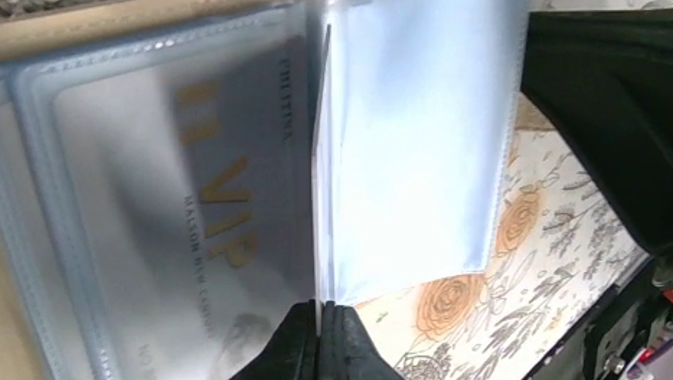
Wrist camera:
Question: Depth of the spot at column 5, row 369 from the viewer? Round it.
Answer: 5 in

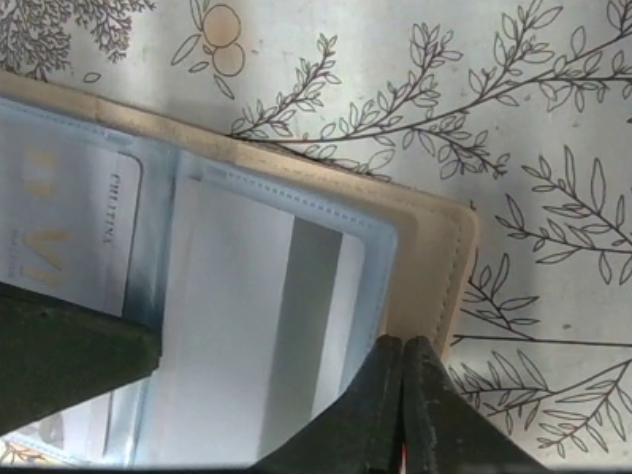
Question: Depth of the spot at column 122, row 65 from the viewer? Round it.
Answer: 7 in

